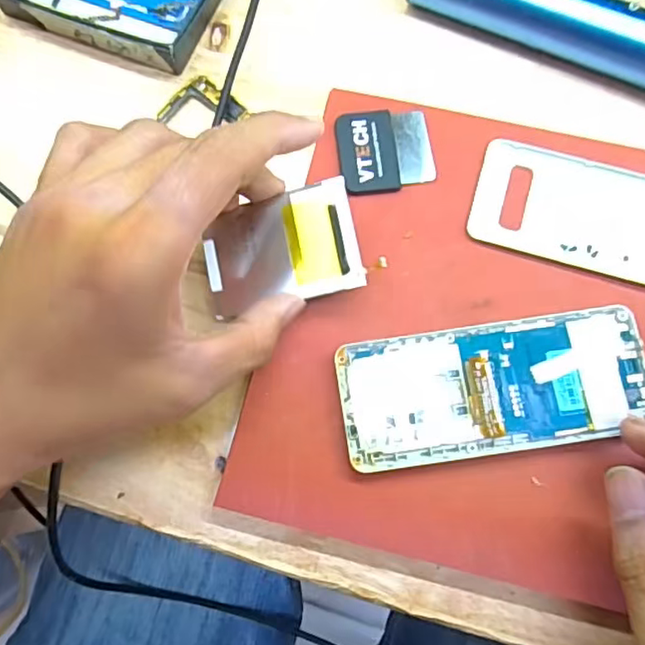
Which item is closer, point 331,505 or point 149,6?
point 331,505

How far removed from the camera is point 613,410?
23.0 centimetres

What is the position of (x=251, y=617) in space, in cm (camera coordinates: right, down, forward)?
(-4.4, 18.2, 36.2)

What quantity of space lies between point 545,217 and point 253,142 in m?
0.143

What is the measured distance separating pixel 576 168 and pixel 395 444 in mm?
147

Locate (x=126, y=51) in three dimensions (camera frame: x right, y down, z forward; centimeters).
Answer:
(-9.4, -13.1, 27.9)

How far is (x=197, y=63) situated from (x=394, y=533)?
0.234 metres

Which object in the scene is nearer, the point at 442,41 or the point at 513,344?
the point at 513,344

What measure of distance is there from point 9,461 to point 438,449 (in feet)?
0.492

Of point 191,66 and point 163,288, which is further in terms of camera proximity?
point 191,66

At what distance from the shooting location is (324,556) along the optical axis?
0.755 ft

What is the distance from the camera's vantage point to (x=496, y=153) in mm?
263

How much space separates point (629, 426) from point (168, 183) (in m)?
0.180

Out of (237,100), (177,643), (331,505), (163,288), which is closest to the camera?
(163,288)

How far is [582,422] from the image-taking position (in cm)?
22.9

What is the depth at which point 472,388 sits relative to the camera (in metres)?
0.231

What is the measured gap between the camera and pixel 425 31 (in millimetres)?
294

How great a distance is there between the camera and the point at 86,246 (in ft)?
0.523

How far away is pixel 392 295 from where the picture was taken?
0.810ft

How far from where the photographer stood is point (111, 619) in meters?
0.322

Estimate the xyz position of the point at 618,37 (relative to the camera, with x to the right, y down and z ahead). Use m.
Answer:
(0.133, -0.129, 0.265)

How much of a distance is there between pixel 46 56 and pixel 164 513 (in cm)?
22.8

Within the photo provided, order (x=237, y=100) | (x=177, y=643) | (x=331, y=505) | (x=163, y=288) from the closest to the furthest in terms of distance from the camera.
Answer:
(x=163, y=288)
(x=331, y=505)
(x=237, y=100)
(x=177, y=643)
